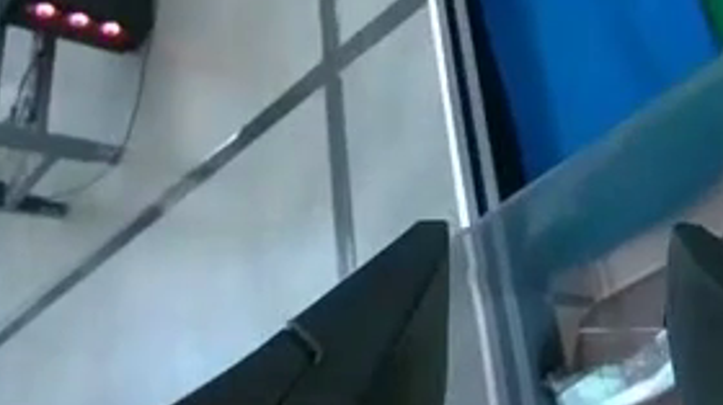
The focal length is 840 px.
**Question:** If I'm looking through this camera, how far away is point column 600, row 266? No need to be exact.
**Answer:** Around 0.3 m

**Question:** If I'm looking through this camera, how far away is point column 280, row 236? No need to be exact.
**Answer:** Around 2.3 m

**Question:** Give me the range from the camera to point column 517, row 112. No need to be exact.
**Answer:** Around 0.4 m

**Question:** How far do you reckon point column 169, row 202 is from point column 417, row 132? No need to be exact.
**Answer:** Around 1.4 m

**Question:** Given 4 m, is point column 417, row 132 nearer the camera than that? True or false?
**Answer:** True

